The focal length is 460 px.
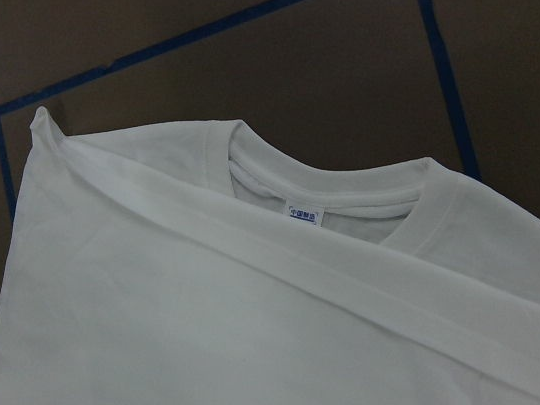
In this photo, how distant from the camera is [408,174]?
1.081 ft

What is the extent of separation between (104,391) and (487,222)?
33.1 centimetres

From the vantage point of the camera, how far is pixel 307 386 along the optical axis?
35.1cm

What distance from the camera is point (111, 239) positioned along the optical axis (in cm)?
39.1

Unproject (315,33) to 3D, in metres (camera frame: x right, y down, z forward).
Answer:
(0.035, -0.129, 0.350)

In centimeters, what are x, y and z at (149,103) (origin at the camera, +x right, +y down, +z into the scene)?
(-10.2, -8.4, 38.6)

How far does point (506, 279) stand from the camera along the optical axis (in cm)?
31.5

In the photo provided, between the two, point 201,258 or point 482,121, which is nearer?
point 482,121

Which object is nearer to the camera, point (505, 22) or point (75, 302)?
point (505, 22)

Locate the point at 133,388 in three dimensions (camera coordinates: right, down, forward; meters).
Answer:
(-0.113, 0.154, 0.386)

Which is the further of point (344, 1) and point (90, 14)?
point (90, 14)

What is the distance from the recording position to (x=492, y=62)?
31.9 cm

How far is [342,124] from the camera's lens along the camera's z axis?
346 mm

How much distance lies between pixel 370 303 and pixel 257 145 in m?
0.145

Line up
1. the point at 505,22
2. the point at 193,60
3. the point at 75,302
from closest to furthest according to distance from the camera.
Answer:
the point at 505,22, the point at 193,60, the point at 75,302

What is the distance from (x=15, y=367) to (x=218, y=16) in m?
0.354

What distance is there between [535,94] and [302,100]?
0.159 metres

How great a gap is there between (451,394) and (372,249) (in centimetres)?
11.1

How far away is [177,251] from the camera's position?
1.240 feet

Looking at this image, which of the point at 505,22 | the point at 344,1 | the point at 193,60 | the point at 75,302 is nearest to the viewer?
the point at 505,22

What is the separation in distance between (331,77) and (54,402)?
1.181 ft

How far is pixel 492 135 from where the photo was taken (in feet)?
1.050

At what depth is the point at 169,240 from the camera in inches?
14.93
